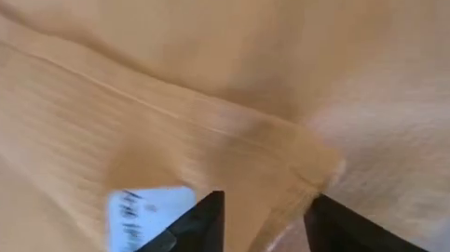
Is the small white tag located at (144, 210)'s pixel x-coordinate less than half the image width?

Yes

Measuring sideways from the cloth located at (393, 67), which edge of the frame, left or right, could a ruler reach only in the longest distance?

Left

